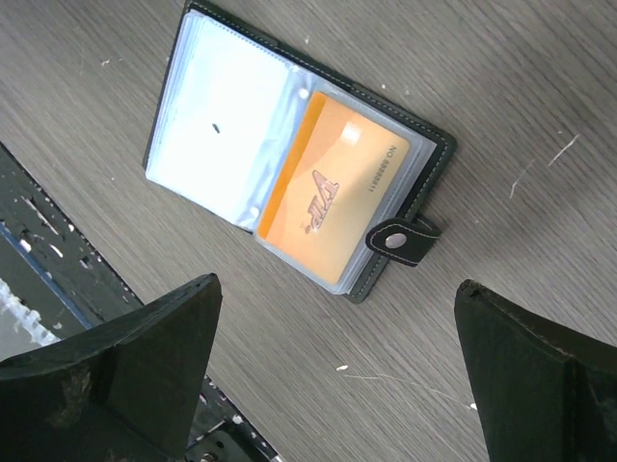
[INFO] the yellow card at column 347, row 153 width: 53 mm
[INFO] the yellow card at column 347, row 153 length estimate: 84 mm
[INFO] depth of the black folding card holder at column 401, row 233: 179 mm
